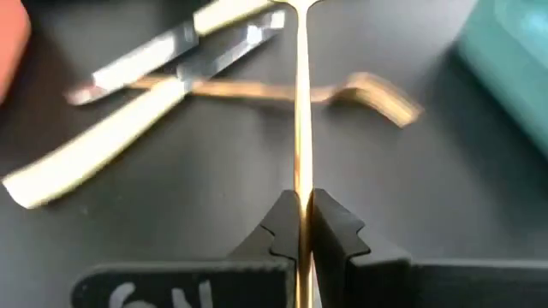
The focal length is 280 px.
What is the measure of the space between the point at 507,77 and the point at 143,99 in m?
0.271

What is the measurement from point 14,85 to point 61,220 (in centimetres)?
11.2

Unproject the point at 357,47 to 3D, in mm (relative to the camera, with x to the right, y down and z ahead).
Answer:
(66, -90, 231)

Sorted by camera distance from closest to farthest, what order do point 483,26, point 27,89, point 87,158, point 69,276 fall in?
point 69,276 → point 87,158 → point 27,89 → point 483,26

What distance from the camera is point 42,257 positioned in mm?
145

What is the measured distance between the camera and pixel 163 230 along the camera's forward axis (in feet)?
0.510

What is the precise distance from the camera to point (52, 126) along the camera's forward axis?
179 millimetres

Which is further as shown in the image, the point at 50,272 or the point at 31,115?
the point at 31,115

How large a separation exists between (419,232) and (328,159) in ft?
0.227

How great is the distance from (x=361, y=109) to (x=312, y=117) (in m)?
0.038

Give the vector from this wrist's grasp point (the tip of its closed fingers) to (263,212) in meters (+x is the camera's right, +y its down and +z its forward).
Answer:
(-0.019, 0.016, 0.055)

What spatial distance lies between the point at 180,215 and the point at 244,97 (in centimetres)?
9.2

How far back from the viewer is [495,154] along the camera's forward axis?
19.3 centimetres

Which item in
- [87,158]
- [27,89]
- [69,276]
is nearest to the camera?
[69,276]

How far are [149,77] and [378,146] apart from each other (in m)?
0.169

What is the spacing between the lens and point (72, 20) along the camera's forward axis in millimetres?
221

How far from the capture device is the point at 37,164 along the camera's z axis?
0.162 m

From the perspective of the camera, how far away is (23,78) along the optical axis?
7.65 inches

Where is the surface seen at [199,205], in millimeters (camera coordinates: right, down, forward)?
(-46, 30, 163)

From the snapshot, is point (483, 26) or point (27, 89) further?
point (483, 26)

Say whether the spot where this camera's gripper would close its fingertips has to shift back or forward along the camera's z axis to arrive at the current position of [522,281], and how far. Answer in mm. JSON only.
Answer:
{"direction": "back", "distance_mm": 75}

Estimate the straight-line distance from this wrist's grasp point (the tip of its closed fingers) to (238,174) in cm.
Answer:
7.4

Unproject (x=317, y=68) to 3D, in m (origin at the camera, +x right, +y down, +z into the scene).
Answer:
(0.031, -0.068, 0.218)

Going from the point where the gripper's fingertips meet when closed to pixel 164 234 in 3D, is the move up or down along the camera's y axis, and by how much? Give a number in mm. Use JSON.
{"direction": "down", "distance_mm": 26}

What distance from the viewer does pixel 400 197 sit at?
0.174m

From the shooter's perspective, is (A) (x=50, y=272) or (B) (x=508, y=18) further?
(B) (x=508, y=18)

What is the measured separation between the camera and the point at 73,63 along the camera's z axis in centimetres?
20.2
